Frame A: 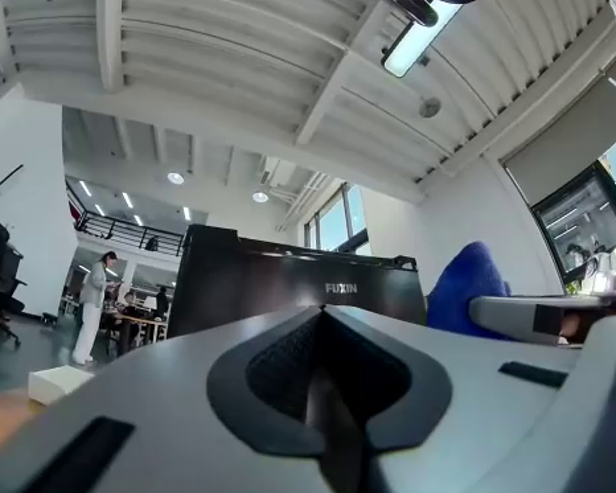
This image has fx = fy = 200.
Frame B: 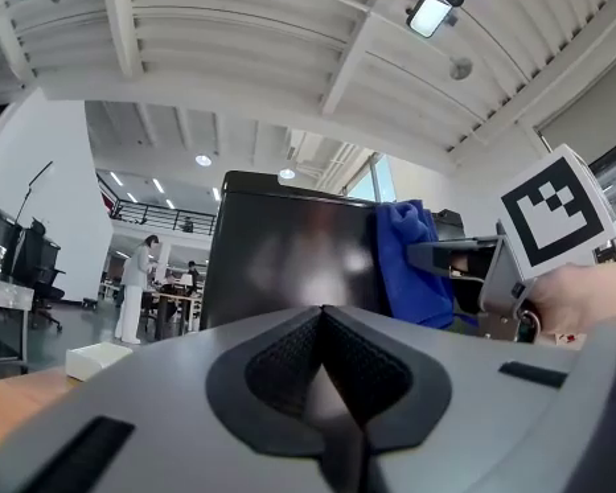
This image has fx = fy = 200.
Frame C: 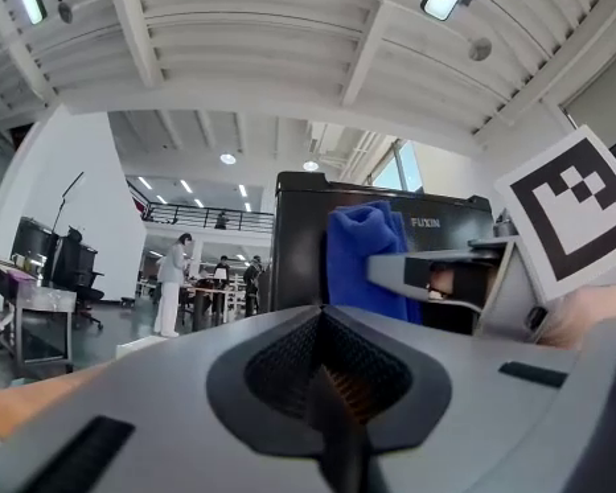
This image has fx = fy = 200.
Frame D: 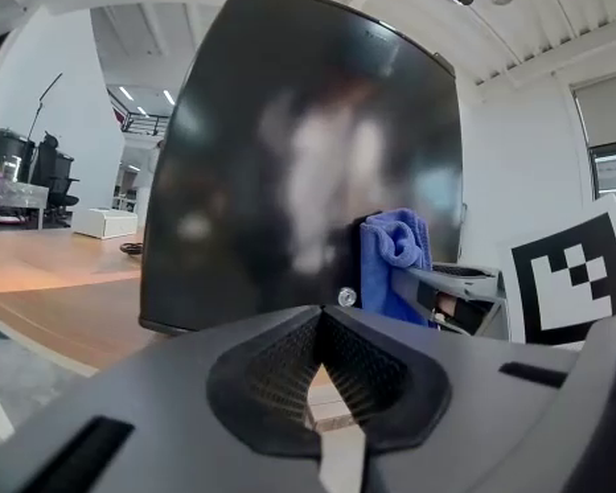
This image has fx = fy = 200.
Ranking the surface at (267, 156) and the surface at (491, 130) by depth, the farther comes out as the surface at (491, 130).
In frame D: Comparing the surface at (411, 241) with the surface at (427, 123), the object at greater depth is the surface at (427, 123).
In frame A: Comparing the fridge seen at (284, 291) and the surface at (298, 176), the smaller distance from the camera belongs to the fridge seen at (284, 291).
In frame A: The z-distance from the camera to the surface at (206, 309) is 0.2 m.
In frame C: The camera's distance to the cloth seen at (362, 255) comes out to 0.2 m.
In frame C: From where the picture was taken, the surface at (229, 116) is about 4.3 m away.
